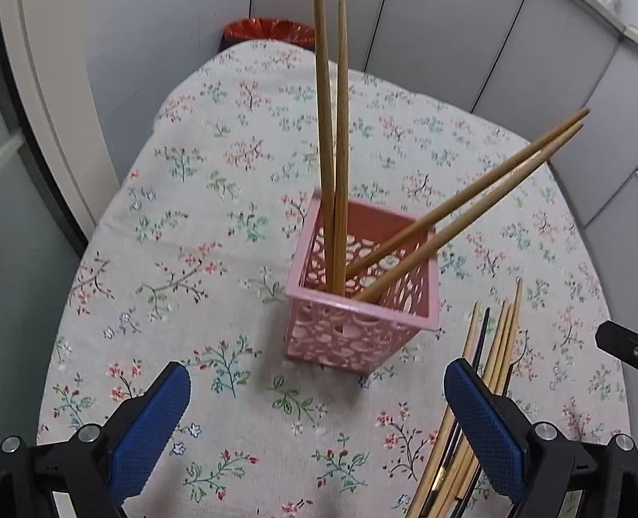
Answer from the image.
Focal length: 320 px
**Relative to the camera, is the surface at (374, 94) nearer than the surface at (279, 435)? Yes or no?**
no

**From the camera, how far is the surface at (455, 452) in cm? Just the number.**
19.9

**Judge whether the surface at (146, 379) lies more than 10 cm away from the camera. Yes or no?**
yes

**What distance separates the surface at (52, 209) from the camera in cm? Just the number.**
21.6

**Camera distance of the surface at (251, 10) in cm? Just the number.**
79.0

**Under 78 cm from the camera, the surface at (195, 86)? Yes or no?**
yes

